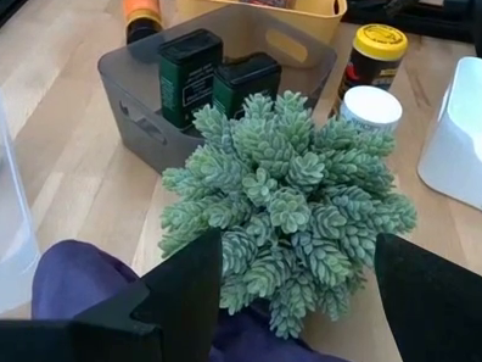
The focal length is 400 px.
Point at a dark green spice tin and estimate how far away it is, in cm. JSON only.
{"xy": [191, 53], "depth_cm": 35.4}
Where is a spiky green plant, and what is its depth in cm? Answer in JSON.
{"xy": [282, 183], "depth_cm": 21.6}
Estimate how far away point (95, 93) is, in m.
0.431
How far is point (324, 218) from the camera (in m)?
0.208
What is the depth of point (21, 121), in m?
0.390
